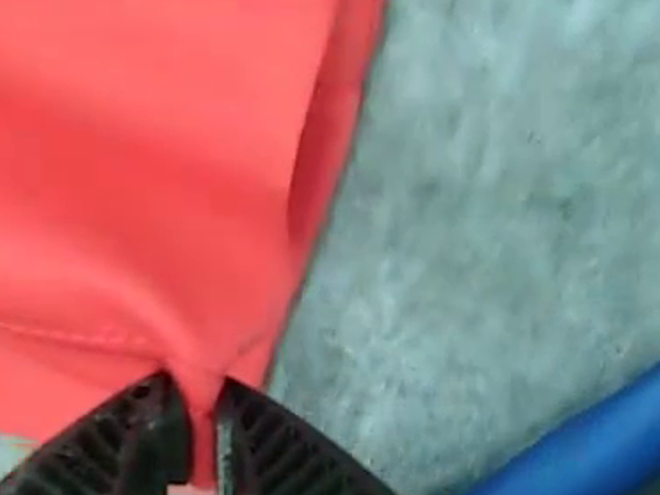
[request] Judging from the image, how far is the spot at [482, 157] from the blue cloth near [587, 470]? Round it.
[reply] 7 cm.
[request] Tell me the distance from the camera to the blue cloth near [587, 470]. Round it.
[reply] 18 cm.
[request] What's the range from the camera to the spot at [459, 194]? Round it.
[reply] 18 cm.
